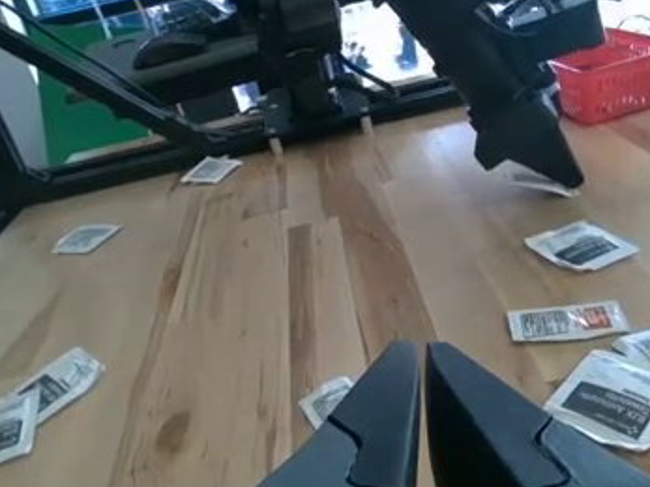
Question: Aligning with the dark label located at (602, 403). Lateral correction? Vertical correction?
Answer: Move 9.7 cm right and 10.6 cm down.

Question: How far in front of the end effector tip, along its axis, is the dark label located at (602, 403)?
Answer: 14.7 cm more.

